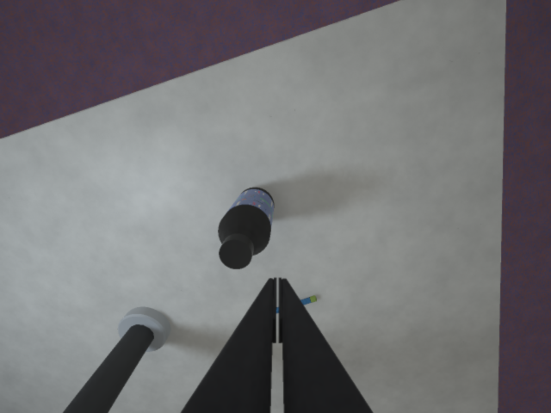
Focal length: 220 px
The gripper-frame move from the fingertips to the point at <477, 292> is 341 millimeters right, 188 millimeters down and 223 millimeters forward.
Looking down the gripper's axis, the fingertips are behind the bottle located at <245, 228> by 107 millimeters.
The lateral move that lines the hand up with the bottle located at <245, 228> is 31 millimeters left.
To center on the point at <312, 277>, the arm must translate right.
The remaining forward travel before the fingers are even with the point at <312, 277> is 230 millimeters.
